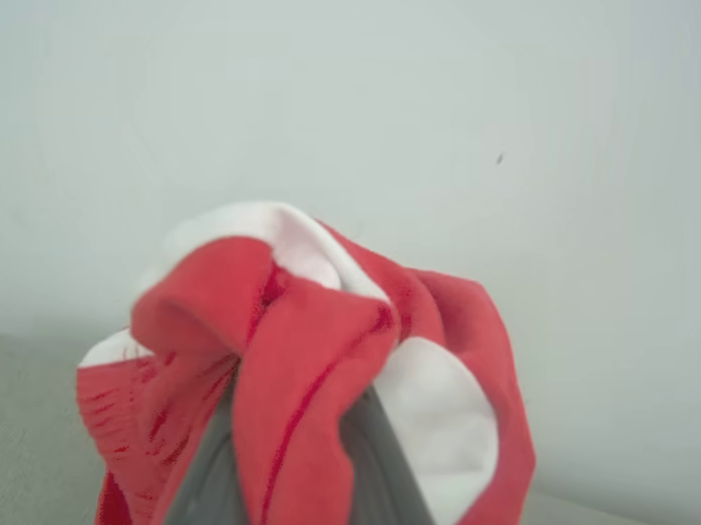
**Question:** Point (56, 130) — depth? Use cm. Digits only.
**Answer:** 42.3

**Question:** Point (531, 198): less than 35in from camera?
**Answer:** Yep.

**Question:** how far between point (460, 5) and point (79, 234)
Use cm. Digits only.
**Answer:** 39.9

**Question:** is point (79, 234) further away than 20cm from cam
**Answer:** Yep.

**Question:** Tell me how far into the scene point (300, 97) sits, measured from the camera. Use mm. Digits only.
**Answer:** 430

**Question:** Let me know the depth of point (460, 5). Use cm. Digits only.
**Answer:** 41.0

